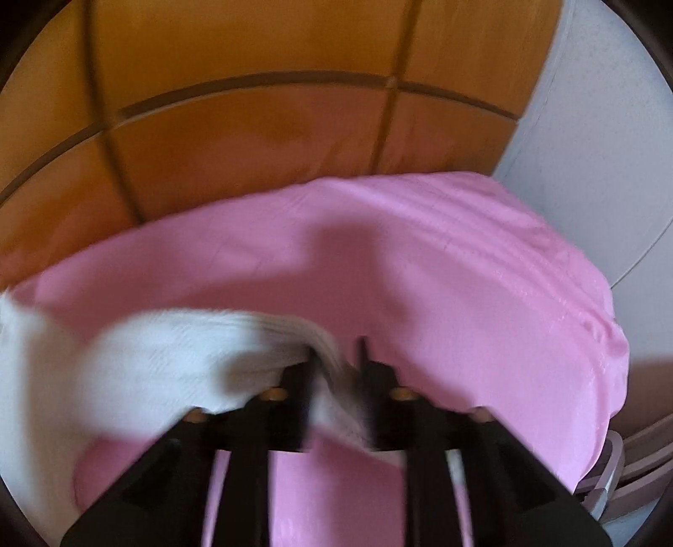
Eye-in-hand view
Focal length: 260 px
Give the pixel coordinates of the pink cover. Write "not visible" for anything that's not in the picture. (463,274)
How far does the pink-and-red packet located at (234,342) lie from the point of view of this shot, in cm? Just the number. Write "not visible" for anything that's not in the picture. not visible
